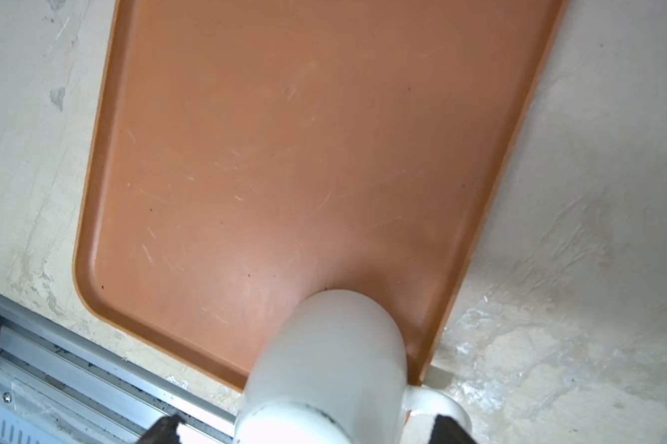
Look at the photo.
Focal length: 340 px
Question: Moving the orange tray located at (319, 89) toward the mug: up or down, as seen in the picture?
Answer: Down

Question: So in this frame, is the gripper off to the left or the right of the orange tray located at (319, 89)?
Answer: Left

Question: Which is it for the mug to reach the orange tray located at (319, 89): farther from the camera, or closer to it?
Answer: Farther

